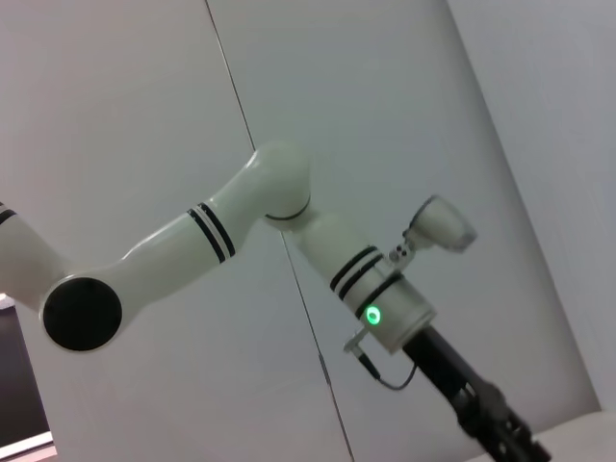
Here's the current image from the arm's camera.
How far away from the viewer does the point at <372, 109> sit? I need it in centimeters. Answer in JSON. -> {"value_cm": 91.0}
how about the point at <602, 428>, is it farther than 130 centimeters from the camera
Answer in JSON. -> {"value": false}
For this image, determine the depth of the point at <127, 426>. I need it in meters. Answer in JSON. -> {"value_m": 0.823}
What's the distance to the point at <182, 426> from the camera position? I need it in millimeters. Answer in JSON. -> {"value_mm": 830}
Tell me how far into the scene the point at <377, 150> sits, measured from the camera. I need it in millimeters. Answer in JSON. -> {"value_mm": 903}
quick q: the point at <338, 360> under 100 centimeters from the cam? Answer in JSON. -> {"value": true}
